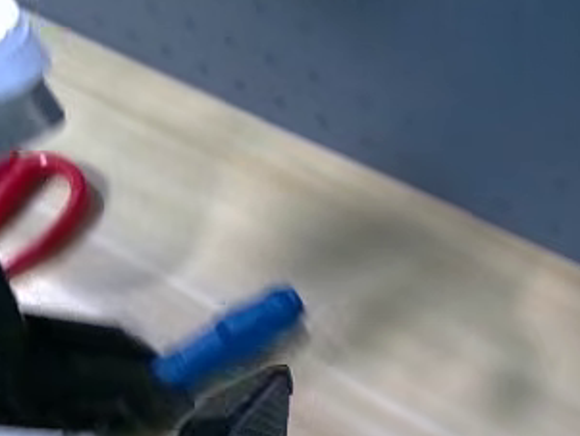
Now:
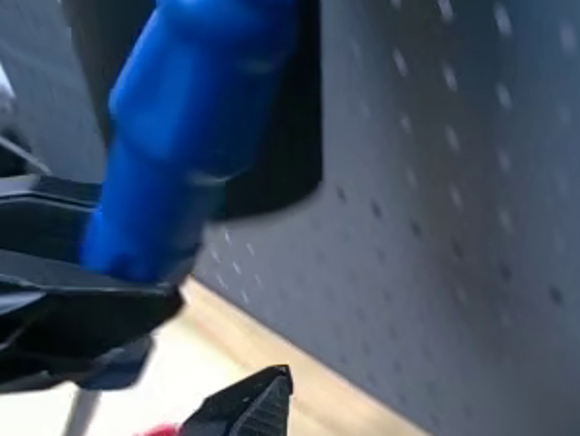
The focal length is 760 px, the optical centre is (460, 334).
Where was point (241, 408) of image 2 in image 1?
on the gripper
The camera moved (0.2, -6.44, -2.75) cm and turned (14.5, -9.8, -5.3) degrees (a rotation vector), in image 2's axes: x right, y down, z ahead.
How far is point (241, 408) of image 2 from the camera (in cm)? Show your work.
In image 1: it moves with the camera, so can't triangulate
Depth ≈ 10.8 cm
